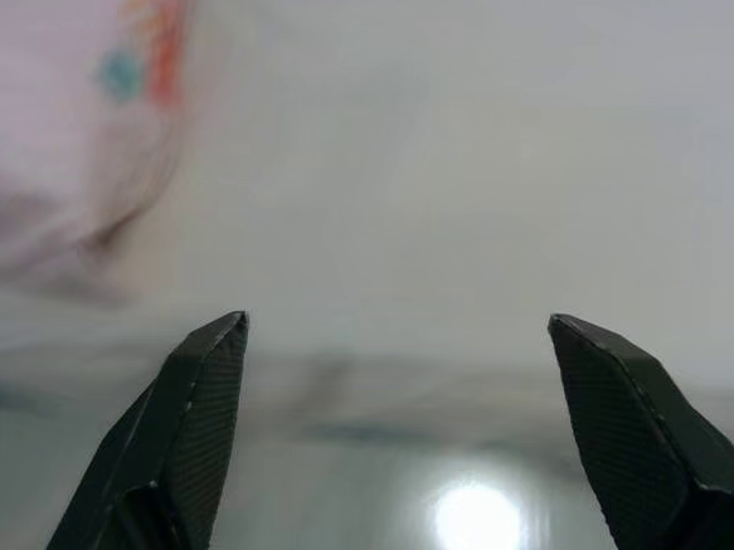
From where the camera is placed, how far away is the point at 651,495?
2.92 inches

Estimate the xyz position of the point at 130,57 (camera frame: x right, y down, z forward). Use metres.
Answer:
(-0.161, -0.149, 0.327)

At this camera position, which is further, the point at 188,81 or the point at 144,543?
the point at 188,81

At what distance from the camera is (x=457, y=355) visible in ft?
1.008

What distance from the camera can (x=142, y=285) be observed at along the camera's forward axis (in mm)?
333

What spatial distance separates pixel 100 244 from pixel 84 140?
0.281 feet

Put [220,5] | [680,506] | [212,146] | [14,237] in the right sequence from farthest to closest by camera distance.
[220,5]
[212,146]
[14,237]
[680,506]

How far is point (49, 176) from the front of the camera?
0.261 metres

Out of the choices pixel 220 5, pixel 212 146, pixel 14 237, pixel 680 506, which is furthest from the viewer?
pixel 220 5

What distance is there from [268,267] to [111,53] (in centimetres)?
17.4

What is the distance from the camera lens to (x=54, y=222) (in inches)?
10.55

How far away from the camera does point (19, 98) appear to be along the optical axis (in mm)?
270

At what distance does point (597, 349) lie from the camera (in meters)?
0.092

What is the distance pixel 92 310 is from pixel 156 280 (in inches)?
1.80

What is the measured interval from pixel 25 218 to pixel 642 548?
0.314 m

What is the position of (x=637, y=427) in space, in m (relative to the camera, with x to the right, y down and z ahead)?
(0.042, 0.024, 0.077)

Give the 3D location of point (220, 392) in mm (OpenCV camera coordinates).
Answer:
(-27, 22, 92)

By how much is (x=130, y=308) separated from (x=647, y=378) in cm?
31.9

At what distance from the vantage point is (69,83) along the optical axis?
0.948 ft

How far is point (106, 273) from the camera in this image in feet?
1.080

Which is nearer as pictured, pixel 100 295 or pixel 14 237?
pixel 14 237

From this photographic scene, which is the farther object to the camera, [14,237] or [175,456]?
[14,237]
